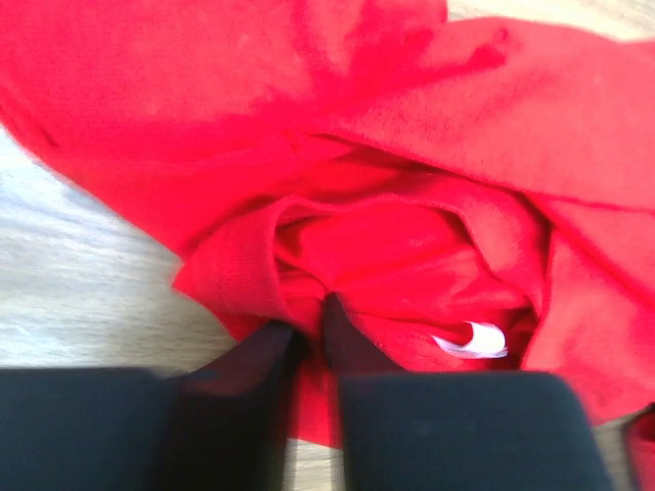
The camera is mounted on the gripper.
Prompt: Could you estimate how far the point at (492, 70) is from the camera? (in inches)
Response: 5.3in

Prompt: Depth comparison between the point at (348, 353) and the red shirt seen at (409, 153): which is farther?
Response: the red shirt seen at (409, 153)

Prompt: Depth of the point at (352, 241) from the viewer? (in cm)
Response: 14.0cm

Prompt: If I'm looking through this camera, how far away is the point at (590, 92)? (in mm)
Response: 151mm

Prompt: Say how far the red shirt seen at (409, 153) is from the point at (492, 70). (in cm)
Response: 4.2cm

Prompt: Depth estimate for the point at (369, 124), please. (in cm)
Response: 12.8cm

